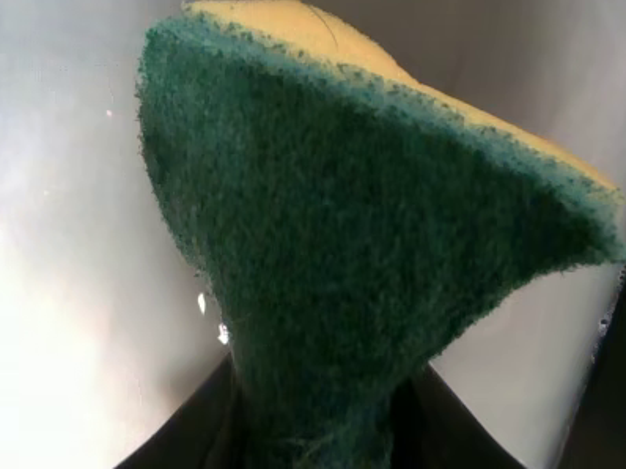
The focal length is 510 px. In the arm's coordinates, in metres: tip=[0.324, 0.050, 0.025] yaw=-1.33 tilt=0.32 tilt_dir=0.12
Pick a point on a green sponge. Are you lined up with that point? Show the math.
Green sponge: at (368, 208)
Going straight down, the gripper lands at: (319, 367)
Offset right in the picture ≈ 0.005 m
Offset up in the picture ≈ 0.036 m
Picture right, in the arm's axes = (cos(yaw), sin(yaw)) = (cos(-1.33), sin(-1.33)) = (0.238, -0.971)
Picture up, in the arm's axes = (-sin(yaw), cos(yaw)) = (0.971, 0.238)
Move = offset right * picture right + offset up * picture up = 0.005 * (0.238, -0.971) + 0.036 * (0.971, 0.238) = (0.036, 0.004) m
New position = tip + move = (0.324, 0.050) + (0.036, 0.004) = (0.360, 0.054) m
Distance to move = sqrt(0.036^2 + 0.004^2) = 0.036 m
Lined up (within 0.02 m)? 0.036 >= 0.02, so no
